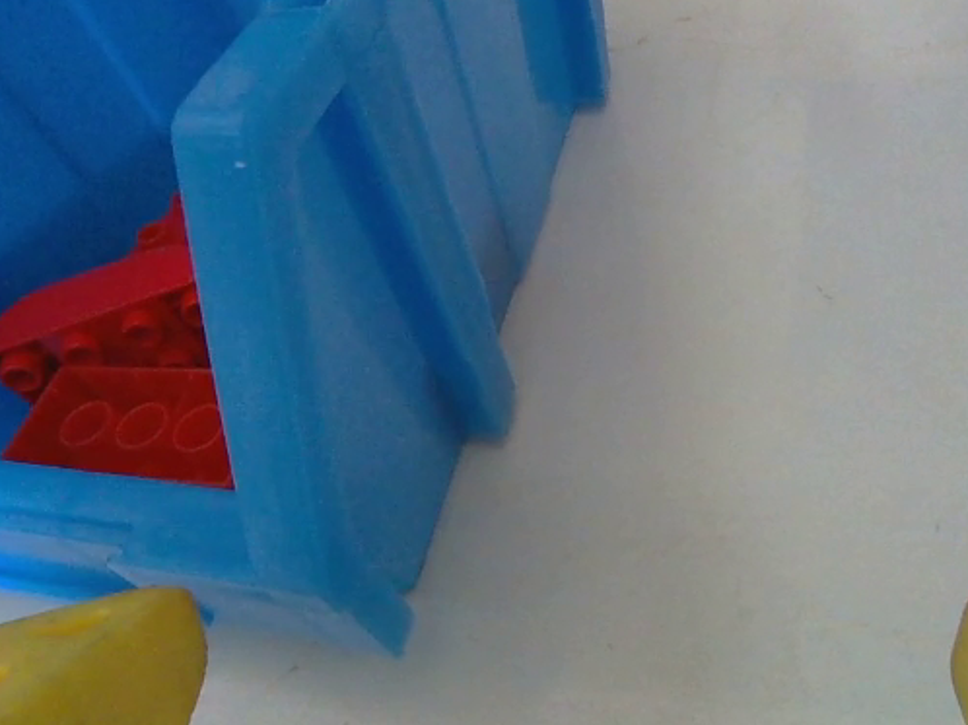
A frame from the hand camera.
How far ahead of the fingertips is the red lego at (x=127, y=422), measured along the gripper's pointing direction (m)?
0.084
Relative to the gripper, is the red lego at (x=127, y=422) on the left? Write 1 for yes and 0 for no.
1
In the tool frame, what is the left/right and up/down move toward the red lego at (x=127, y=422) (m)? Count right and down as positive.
[-0.107, 0.023]
